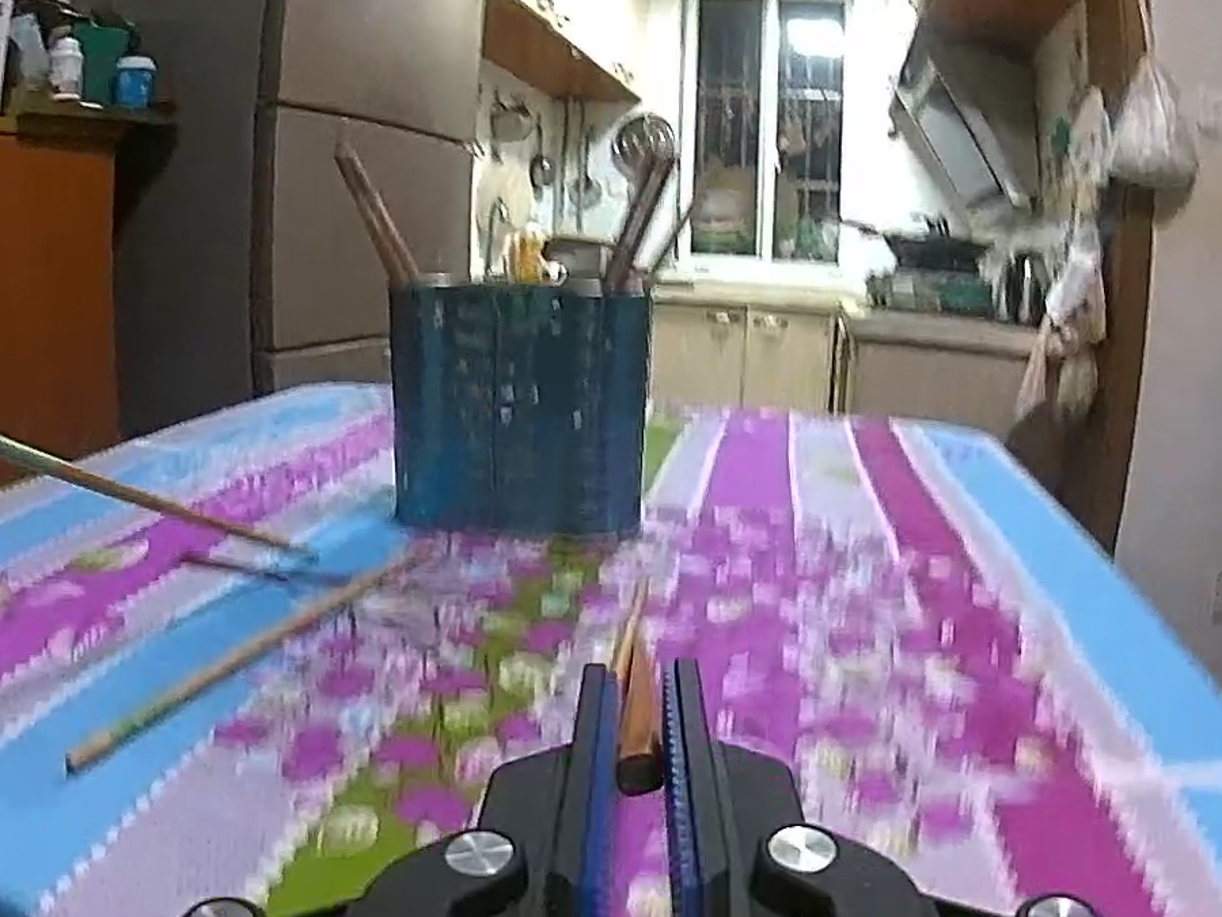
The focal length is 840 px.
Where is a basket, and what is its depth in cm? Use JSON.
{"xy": [519, 386], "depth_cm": 43.0}
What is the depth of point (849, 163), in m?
3.437
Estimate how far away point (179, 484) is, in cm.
53.3
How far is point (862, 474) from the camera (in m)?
0.619
